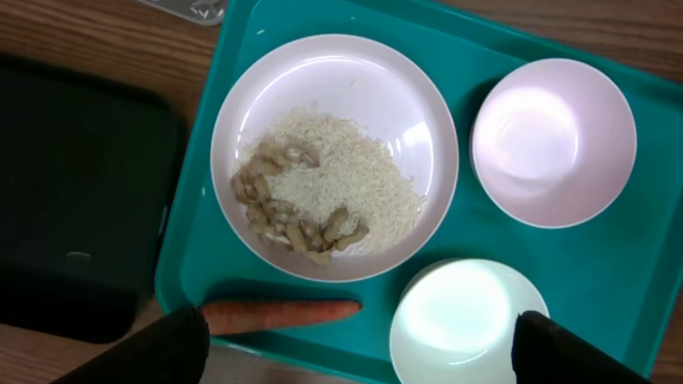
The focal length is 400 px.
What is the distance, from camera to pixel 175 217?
31.2cm

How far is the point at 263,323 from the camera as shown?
0.309 meters

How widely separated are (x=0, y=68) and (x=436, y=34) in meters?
0.334

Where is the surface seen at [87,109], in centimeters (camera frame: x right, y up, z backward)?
(-19.6, 6.4, -31.7)

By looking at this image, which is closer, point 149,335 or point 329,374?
point 149,335

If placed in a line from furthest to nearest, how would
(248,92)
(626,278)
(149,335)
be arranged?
(626,278)
(248,92)
(149,335)

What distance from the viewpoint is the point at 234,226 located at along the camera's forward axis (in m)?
0.307

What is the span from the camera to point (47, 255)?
329 millimetres

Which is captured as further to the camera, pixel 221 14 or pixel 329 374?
pixel 329 374

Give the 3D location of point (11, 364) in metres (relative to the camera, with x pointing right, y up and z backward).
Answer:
(-0.266, -0.140, -0.340)

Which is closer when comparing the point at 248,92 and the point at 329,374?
the point at 248,92

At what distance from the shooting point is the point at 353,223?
1.023 feet

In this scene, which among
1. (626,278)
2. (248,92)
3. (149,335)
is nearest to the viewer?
(149,335)

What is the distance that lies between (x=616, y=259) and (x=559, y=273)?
51mm

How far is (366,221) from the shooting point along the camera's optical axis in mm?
317

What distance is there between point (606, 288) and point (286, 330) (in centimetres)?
27.3

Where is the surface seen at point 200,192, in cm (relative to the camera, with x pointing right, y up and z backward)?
(-11.1, 0.0, -32.2)

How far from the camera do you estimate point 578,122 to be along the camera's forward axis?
1.003ft

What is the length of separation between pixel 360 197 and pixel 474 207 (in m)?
0.095

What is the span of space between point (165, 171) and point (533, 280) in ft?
1.022

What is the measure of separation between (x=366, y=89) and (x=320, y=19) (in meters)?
0.065

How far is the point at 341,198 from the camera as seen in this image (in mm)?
310

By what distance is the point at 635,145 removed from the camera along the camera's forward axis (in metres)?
0.271
